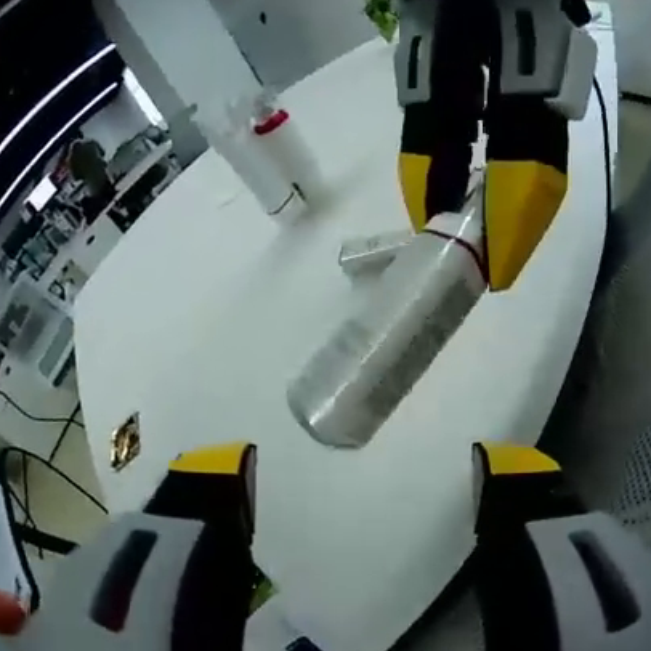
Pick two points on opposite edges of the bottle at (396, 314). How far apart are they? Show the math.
Physical span: about 3.0 cm
Endpoints: (373, 295), (440, 350)
Span in the image = sqrt((440 - 373)^2 + (350 - 295)^2) = 87 px
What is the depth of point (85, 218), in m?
1.710
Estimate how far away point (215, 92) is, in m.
2.317
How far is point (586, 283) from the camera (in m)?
0.215
